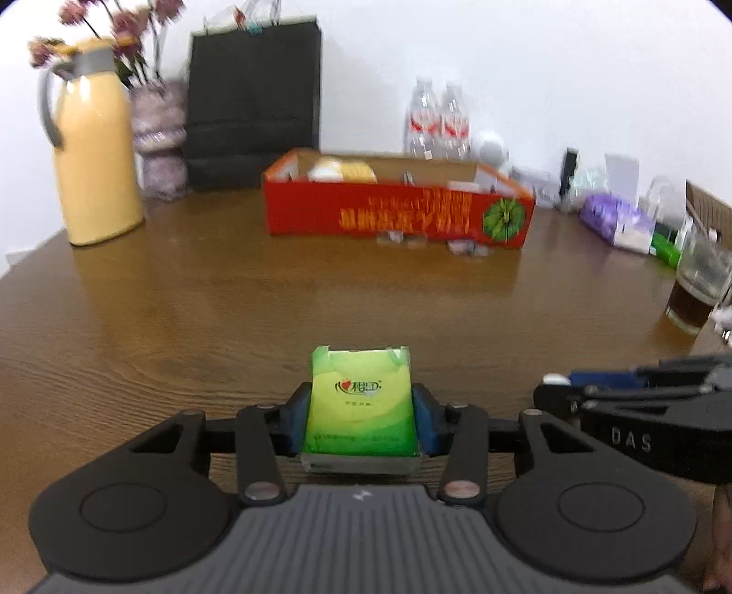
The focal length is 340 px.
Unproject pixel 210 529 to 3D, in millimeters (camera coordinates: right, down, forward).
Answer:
(-27, 39, 46)

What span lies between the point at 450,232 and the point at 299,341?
241 mm

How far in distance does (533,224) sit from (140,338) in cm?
56.4

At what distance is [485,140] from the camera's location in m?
0.586

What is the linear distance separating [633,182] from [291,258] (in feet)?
1.884

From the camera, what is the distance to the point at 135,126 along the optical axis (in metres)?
0.485

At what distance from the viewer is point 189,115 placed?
1.647 feet

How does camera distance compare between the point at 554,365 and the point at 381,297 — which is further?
the point at 381,297

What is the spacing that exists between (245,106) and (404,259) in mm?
421

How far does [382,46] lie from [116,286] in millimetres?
628

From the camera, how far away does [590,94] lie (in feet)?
1.805

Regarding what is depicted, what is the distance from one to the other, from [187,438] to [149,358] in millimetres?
172

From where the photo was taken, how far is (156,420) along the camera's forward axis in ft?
0.543

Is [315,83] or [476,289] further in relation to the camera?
[315,83]

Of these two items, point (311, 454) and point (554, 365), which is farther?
point (554, 365)

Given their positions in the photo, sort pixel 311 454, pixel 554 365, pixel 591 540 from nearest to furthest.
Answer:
pixel 591 540, pixel 311 454, pixel 554 365

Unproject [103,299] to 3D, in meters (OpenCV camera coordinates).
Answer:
(-0.256, -0.007, 0.264)

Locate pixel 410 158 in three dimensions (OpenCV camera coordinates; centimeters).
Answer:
(7.9, -25.4, 54.3)

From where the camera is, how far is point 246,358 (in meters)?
0.217

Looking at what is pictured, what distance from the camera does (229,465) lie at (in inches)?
5.82

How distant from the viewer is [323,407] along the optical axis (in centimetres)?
13.0

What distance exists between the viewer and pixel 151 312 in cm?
25.4

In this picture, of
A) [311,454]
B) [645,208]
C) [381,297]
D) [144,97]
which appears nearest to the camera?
[311,454]
